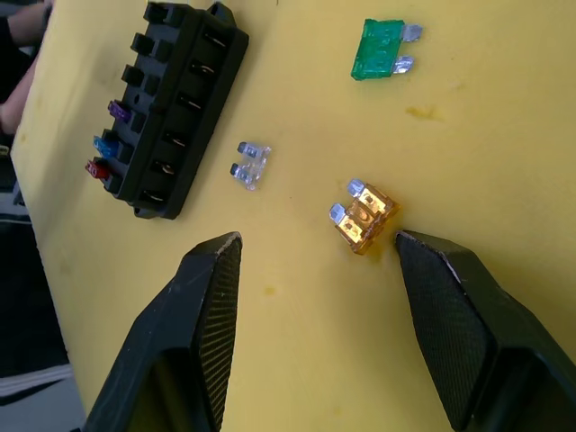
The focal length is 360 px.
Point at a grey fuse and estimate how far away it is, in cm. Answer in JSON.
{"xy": [252, 165], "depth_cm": 13.9}
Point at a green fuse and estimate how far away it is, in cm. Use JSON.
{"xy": [383, 49], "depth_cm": 10.6}
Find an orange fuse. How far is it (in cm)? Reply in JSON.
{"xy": [362, 217], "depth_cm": 10.3}
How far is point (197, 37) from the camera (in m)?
0.15
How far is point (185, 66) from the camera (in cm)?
14.9
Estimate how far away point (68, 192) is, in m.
0.29
